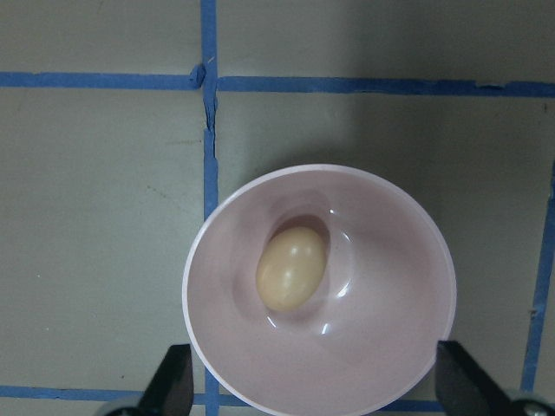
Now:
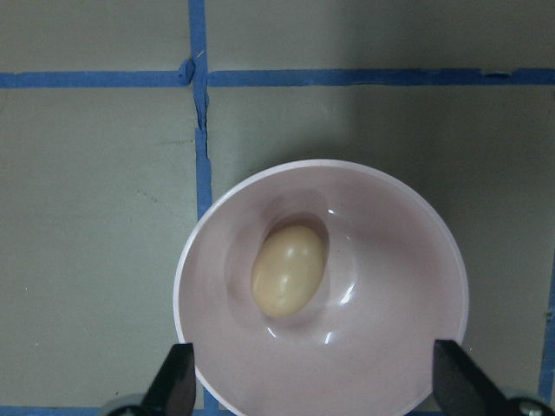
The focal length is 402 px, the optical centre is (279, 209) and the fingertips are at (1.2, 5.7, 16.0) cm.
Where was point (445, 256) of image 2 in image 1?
[436, 255]
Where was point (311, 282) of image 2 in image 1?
[313, 279]
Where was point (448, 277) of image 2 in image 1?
[438, 275]
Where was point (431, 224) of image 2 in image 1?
[424, 225]
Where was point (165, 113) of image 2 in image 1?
[175, 114]
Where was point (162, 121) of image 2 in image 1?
[173, 122]
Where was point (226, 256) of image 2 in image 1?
[232, 250]
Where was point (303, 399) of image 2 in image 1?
[300, 384]
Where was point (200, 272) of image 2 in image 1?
[208, 265]
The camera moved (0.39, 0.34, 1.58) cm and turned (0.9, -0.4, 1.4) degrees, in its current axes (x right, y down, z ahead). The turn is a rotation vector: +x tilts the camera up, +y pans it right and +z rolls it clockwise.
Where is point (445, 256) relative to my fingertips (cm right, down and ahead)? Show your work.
Same point in image 1: (436, 255)
Lens distortion: small
With the camera's turn undone = (436, 255) rotated by (-0.9, 0.4, -1.4) degrees = (441, 258)
Shift in x = 441 - 445 = -4 px, too small to triangulate
Depth by eye ≈ 20.5 cm
Right of the camera = (x - centre x) * depth / focal length = (445 - 279) * 20.5 / 402 = 8.5 cm
Down from the camera = (y - centre y) * depth / focal length = (256 - 209) * 20.5 / 402 = 2.4 cm
Offset = (right, down, depth) - fingertips = (8.5, 2.4, 20.5) - (1.2, 5.7, 16.0) = (7.3, -3.3, 4.5) cm
If I closed now, would that point be between the fingertips? no
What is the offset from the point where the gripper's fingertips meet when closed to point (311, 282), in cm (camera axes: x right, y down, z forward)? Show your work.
Same point in image 1: (313, 279)
Lens distortion: small
With the camera's turn undone = (313, 279) rotated by (-0.9, 0.4, -1.4) degrees = (318, 285)
Shift in x = 318 - 311 = 7 px, too small to triangulate
Depth by eye ≈ 24.3 cm
Right of the camera = (x - centre x) * depth / focal length = (311 - 279) * 24.3 / 402 = 1.9 cm
Down from the camera = (y - centre y) * depth / focal length = (282 - 209) * 24.3 / 402 = 4.4 cm
Offset = (right, down, depth) - fingertips = (1.9, 4.4, 24.3) - (1.2, 5.7, 16.0) = (0.7, -1.3, 8.3) cm
If I closed now, would that point be between the fingertips? no
